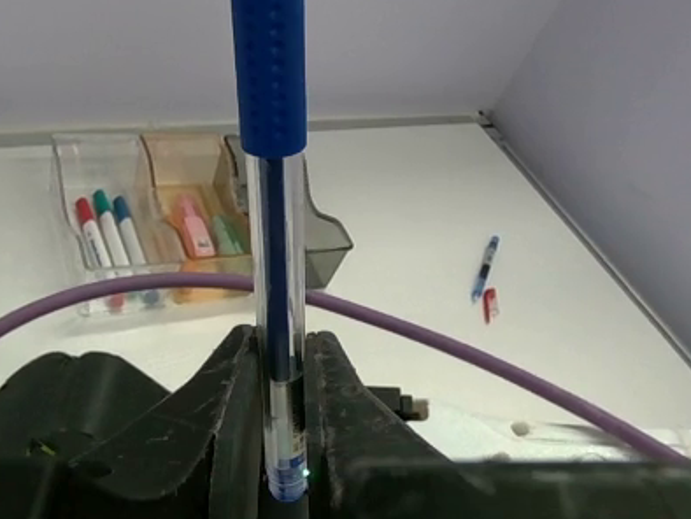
Is a blue pen visible? Answer yes or no.
Answer: Yes.
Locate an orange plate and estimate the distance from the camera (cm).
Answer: Can't see any orange plate.
Tell me the distance from the viewpoint to point 590,41. Answer in cm. No need to be exact. Number only.
Answer: 93
